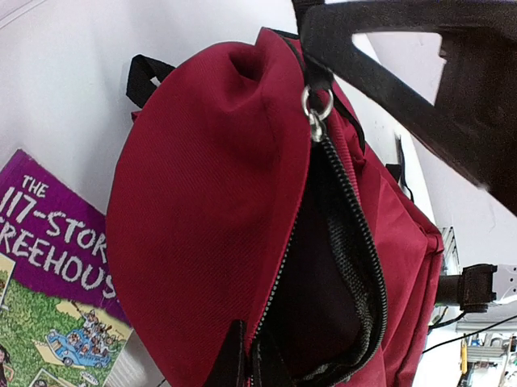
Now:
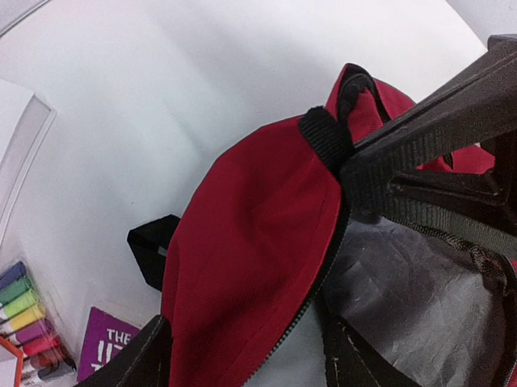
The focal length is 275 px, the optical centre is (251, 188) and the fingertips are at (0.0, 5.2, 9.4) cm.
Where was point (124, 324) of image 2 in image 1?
[46, 174]
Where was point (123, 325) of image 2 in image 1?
[44, 174]
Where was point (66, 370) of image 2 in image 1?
out of view
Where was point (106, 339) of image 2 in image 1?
[18, 186]
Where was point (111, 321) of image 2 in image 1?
[33, 167]
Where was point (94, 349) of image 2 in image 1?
[1, 194]
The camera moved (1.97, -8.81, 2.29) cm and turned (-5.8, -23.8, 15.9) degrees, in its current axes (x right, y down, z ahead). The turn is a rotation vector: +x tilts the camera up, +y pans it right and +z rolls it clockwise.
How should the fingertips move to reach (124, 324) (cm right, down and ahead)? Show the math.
In image 1: (46, 174)
Lens distortion: too large to triangulate
Depth ≈ 15.6 cm
Right of the camera ≈ -8.5 cm
Down from the camera ≈ 9.2 cm
Offset = (right, down, depth) - fingertips = (-8.5, 9.2, 15.6) - (0.0, 5.2, 9.4) = (-8.5, 4.0, 6.2) cm
Would the fingertips close on that exact spot? no
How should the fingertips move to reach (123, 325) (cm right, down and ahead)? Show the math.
In image 1: (44, 174)
Lens distortion: too large to triangulate
Depth ≈ 15.6 cm
Right of the camera ≈ -8.7 cm
Down from the camera ≈ 9.2 cm
Offset = (right, down, depth) - fingertips = (-8.7, 9.2, 15.6) - (0.0, 5.2, 9.4) = (-8.7, 4.0, 6.2) cm
Would the fingertips close on that exact spot? no
